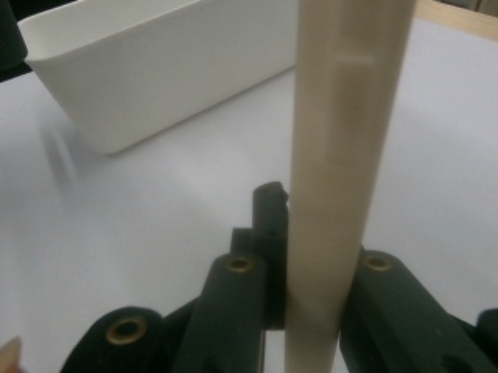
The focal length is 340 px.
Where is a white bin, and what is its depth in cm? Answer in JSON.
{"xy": [137, 61], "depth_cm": 25.2}
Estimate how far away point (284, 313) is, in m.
0.080
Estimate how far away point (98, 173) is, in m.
0.280
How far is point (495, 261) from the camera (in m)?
0.192
